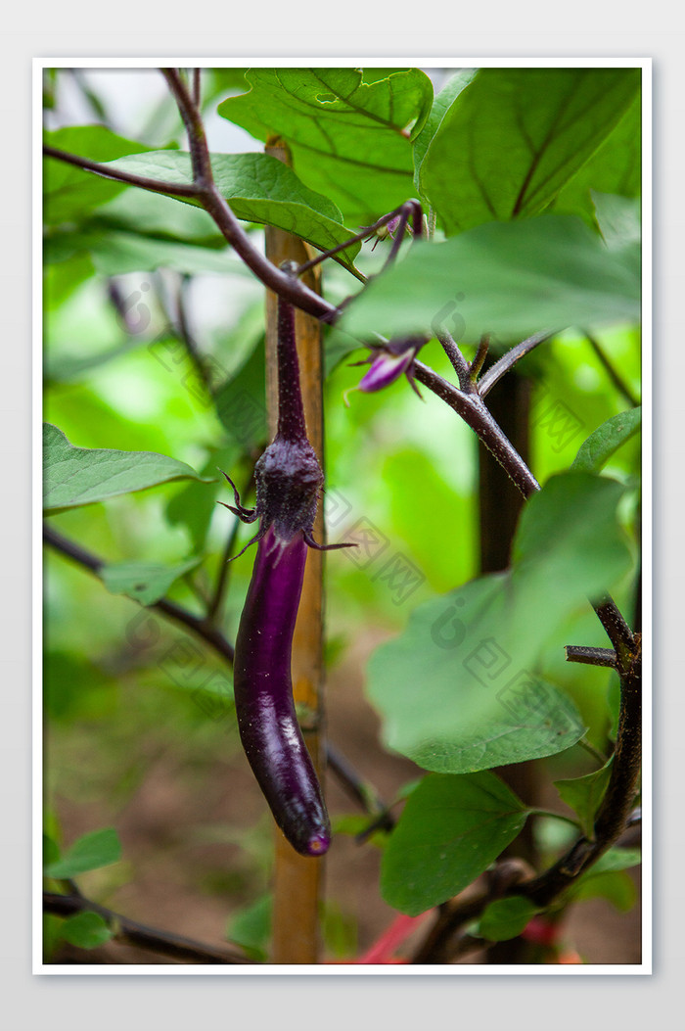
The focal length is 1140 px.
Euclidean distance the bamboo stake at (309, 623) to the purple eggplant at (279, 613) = 163 millimeters
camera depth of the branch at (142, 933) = 694 millimeters
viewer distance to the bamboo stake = 657 millimeters
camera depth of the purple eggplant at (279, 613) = 495 millimeters
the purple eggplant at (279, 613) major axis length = 234 millimeters
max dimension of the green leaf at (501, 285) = 111 millimeters
